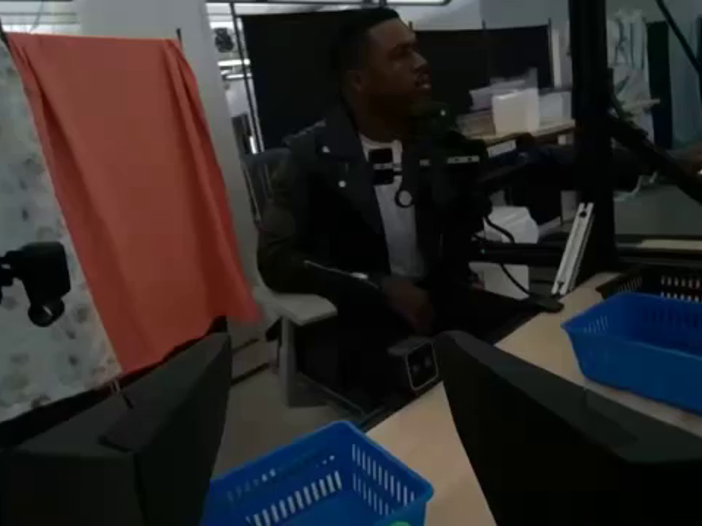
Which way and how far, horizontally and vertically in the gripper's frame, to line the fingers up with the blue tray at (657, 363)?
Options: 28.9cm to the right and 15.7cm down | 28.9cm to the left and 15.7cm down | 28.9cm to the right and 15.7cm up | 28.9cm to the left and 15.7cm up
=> 28.9cm to the right and 15.7cm down
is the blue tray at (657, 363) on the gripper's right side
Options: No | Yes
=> Yes
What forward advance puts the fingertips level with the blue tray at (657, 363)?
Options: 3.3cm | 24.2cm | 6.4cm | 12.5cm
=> 24.2cm
